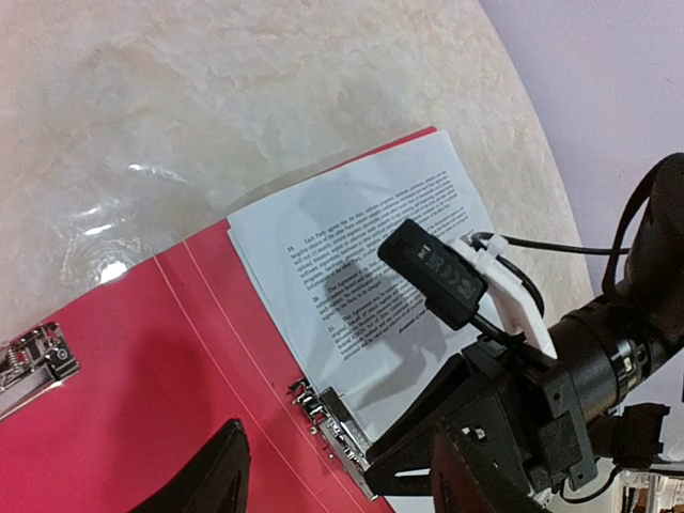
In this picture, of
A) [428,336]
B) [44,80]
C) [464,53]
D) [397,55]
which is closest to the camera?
[44,80]

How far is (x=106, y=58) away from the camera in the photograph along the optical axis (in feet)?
0.617

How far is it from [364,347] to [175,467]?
0.471 feet

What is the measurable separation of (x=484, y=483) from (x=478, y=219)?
0.283 meters

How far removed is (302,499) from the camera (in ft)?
0.661

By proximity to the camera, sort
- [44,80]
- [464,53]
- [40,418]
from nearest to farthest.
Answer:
[40,418]
[44,80]
[464,53]

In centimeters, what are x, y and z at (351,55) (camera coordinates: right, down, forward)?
(1.1, -18.1, 30.3)

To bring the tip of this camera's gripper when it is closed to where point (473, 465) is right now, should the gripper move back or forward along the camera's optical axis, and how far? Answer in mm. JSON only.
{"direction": "back", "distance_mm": 26}

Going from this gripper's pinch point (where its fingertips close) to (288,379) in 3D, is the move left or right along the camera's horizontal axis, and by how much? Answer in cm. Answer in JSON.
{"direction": "left", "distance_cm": 3.2}

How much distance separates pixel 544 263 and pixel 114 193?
45.9cm

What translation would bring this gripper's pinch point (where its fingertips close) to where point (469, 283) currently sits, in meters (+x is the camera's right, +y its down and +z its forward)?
(0.057, -0.038, 0.060)

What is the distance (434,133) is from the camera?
0.315 m

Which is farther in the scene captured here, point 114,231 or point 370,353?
point 370,353

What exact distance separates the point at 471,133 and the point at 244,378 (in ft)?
1.118

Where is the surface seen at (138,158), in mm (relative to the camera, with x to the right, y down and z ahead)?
(-122, -56, 193)

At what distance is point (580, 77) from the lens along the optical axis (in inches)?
17.88

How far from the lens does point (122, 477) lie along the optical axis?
15.0 centimetres

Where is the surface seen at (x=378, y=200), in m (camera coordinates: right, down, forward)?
(0.030, -0.038, 0.269)

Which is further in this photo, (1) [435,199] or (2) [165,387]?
(1) [435,199]

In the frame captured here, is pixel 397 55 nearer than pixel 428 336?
No

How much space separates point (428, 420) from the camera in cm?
15.4

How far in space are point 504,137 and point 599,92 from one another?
22.7 cm

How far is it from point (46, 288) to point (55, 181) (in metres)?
0.062

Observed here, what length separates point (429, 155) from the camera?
30.3 cm

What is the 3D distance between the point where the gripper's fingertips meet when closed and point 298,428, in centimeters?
13.7

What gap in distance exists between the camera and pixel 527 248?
39.6cm

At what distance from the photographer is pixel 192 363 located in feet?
0.617
